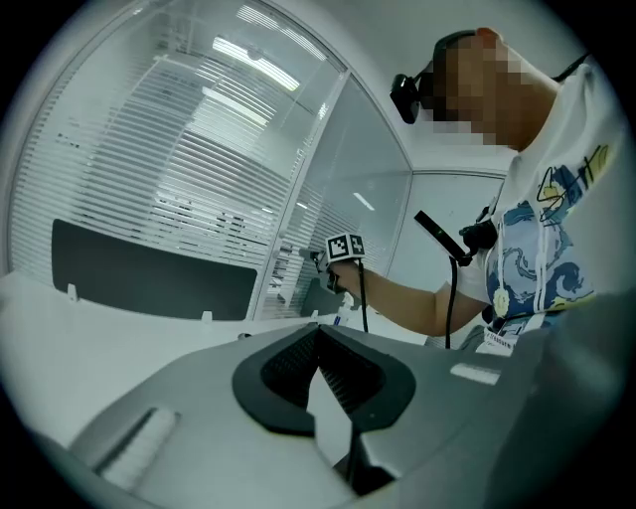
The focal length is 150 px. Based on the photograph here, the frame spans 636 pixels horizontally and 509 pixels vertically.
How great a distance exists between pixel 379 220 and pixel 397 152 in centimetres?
73.7

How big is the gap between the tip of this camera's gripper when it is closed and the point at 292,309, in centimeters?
74.2

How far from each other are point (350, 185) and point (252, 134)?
605 mm

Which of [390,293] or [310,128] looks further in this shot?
[310,128]

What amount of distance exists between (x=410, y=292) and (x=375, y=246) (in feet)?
3.045

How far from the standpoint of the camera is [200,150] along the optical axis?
15.00 inches

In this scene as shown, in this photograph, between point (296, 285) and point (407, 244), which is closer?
point (296, 285)

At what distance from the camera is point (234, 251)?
1.786ft

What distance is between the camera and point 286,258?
27.69 inches

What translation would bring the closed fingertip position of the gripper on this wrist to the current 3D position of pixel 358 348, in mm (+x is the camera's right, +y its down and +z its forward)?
(14, -1, -39)

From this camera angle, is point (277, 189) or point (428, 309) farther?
point (277, 189)

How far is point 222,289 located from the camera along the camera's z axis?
0.505 metres

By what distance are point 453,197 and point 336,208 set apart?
1.286m

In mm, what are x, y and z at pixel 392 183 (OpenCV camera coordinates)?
(667, -615, 1203)

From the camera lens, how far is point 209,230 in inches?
18.53

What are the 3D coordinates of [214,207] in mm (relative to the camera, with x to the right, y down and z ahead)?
(-374, -160, 467)

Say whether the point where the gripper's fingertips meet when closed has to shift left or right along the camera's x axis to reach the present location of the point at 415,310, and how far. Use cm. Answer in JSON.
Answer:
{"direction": "right", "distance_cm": 22.1}

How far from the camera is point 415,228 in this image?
136.0 cm

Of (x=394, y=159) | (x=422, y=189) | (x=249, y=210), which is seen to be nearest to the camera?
(x=249, y=210)

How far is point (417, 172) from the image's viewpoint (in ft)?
4.650

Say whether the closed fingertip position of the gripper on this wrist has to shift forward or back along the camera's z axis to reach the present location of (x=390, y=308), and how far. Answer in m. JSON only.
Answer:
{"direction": "forward", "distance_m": 0.214}

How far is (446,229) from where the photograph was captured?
1145 mm

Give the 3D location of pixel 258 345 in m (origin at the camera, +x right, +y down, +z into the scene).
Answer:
(-0.032, 0.052, 0.071)

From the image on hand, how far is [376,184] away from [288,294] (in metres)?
0.990

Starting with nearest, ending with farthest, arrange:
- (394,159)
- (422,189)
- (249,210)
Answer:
(249,210) → (394,159) → (422,189)

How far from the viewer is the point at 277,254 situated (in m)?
0.656

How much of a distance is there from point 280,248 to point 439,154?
200.6 centimetres
